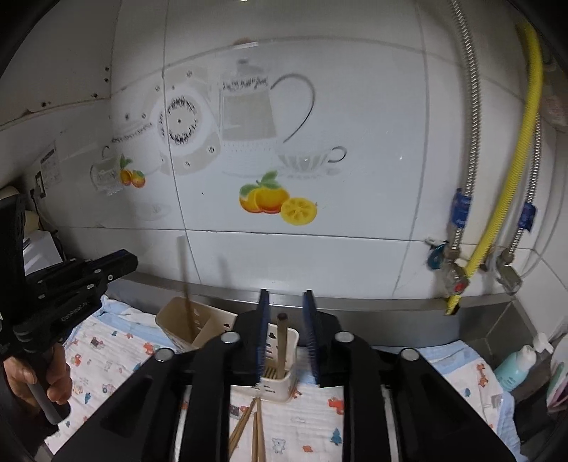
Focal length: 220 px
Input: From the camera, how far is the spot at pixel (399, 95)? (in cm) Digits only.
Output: 17.8
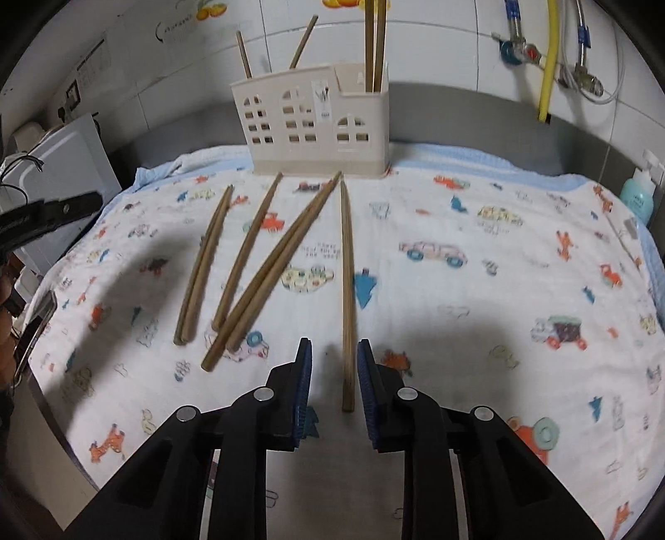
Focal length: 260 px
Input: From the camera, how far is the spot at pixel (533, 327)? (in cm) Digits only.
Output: 13.8
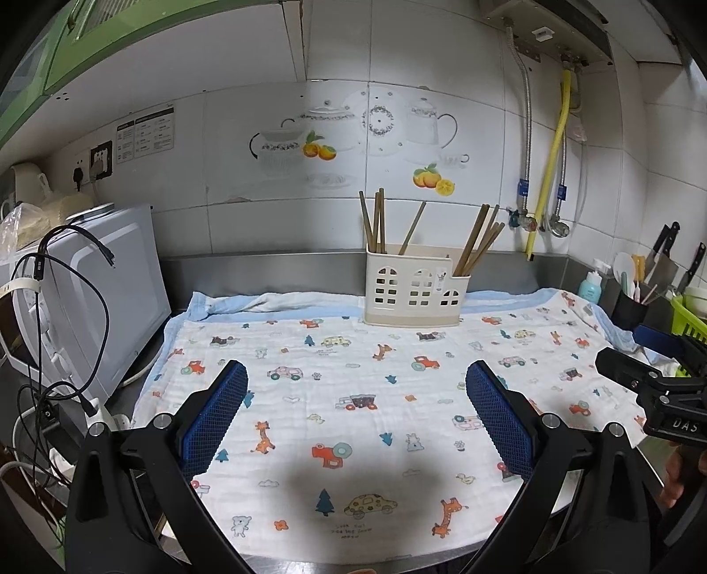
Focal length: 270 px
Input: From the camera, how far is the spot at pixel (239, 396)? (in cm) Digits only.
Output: 9.9
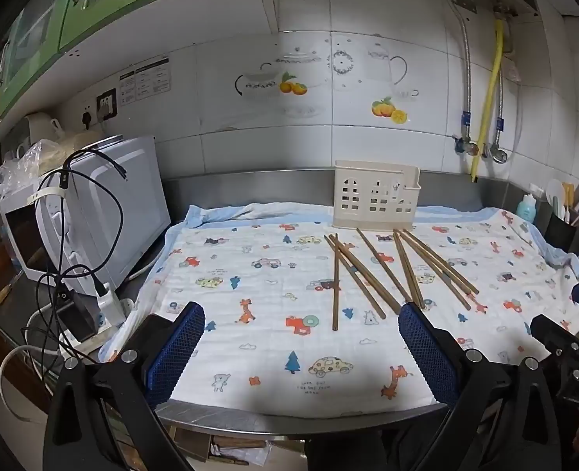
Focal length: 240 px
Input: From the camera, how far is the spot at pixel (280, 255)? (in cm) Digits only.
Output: 46.0
